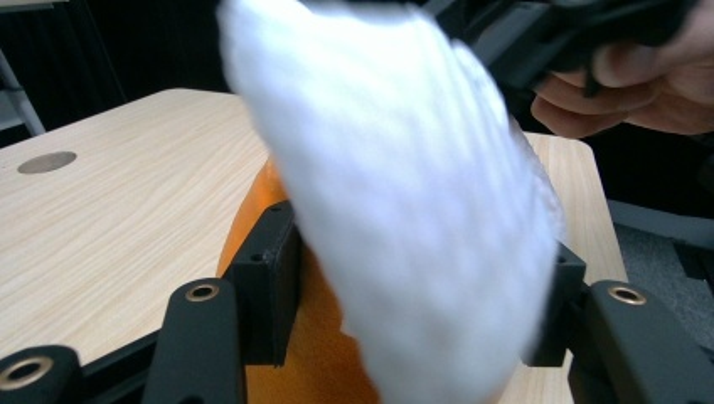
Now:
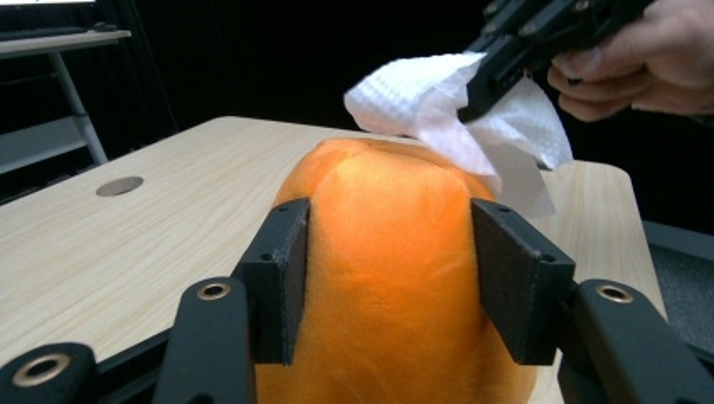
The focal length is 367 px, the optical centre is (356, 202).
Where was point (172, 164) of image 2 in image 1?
[112, 138]
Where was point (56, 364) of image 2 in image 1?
on the gripper
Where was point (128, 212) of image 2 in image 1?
[56, 191]
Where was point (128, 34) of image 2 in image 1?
[66, 0]
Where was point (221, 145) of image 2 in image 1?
[169, 118]
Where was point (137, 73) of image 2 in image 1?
[81, 44]
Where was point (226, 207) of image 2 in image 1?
[171, 184]
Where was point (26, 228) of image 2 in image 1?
out of view
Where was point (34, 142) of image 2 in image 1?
out of view
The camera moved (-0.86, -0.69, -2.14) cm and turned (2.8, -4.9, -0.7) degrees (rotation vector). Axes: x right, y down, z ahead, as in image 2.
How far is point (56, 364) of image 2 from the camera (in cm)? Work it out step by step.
In image 1: it moves with the camera, so can't triangulate
Depth ≈ 5.0 cm
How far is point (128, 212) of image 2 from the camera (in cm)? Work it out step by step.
In image 1: (56, 191)
Lens distortion: small
With the camera's turn undone = (56, 191) rotated by (-2.8, 4.9, 0.7) degrees = (105, 206)
Disparity in x = 105 − 128 = -23 px
Pixels from centre = 105 − 356 = -251 px
Depth = (focal length × move right − pixels from centre × move ahead) / disparity = (367 × (-0.86) − (-251) × (-2.14)) / (-23) = (-315.62 − 537.14) / (-23) = -852.76 / (-23) = 37.1 cm
